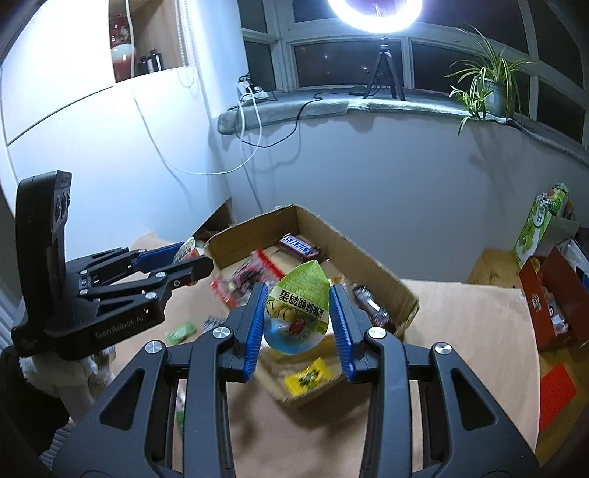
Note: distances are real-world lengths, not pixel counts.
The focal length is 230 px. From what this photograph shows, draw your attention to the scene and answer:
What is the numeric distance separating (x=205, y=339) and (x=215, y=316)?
0.797ft

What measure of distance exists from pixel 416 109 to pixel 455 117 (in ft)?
0.356

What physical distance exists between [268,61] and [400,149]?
1010 mm

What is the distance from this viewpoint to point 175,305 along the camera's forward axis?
0.306 m

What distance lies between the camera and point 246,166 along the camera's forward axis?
743 millimetres

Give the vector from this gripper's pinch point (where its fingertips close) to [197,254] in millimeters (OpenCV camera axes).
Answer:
(-83, -18, 46)

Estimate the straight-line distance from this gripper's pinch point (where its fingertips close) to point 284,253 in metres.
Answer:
0.235

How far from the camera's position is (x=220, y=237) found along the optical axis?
334 mm

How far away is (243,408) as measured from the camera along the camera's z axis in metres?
0.184

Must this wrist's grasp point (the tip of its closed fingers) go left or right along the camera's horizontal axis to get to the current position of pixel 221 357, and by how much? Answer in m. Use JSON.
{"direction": "left", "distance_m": 0.027}

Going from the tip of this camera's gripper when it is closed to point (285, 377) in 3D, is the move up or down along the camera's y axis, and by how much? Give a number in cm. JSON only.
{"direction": "down", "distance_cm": 11.9}

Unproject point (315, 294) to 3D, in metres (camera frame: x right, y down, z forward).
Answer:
(0.010, 0.031, 0.110)

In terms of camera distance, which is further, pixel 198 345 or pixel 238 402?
pixel 238 402

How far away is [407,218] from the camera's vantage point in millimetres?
648

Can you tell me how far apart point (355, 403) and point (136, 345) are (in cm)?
30.8

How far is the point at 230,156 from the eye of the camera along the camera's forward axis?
29.16 inches

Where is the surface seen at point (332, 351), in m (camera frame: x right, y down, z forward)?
(0.039, 0.129, 0.219)

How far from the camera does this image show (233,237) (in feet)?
1.137

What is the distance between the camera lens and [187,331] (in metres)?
0.267

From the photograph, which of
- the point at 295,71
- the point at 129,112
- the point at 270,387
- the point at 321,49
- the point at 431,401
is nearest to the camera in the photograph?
the point at 431,401

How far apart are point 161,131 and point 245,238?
0.431 metres

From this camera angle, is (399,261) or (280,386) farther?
(399,261)

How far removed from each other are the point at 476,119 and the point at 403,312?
0.512 meters

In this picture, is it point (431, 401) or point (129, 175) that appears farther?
point (129, 175)

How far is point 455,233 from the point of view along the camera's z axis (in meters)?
0.608

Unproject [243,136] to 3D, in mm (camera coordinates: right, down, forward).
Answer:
(-165, -297, 653)

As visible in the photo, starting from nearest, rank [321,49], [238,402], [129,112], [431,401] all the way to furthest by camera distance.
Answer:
[431,401] < [238,402] < [129,112] < [321,49]
